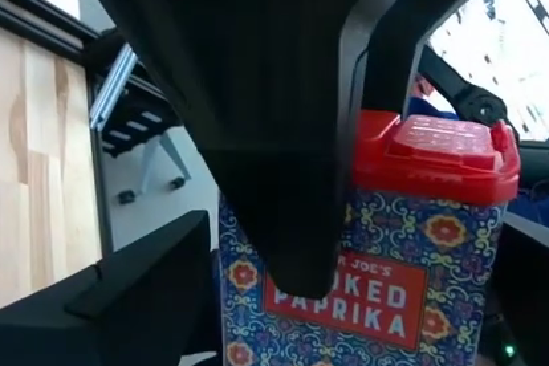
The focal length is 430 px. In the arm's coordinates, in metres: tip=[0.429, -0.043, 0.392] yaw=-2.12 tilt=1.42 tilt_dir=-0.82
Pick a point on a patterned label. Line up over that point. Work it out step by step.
Patterned label: pixel (371, 306)
Going straight down, the gripper lands: left of the image
Gap right in the image ~ -0.001 m
Gap up in the image ~ -0.025 m
Image right, in the arm's axes = (cos(yaw), sin(yaw)) = (cos(-2.12), sin(-2.12)) = (-0.522, -0.853)
Image up, in the arm's axes = (-sin(yaw), cos(yaw)) = (0.853, -0.522)
Move = gap right * image right + gap up * image up = -0.001 * (-0.522, -0.853) + (-0.025) * (0.853, -0.522) = (-0.021, 0.014) m
New position = tip + move = (0.429, -0.043) + (-0.021, 0.014) = (0.408, -0.029) m
Length of the move = sqrt((-0.021)**2 + 0.014**2) = 0.025 m
Lined up before the move (within 0.02 m)? 0.025 >= 0.02, so no
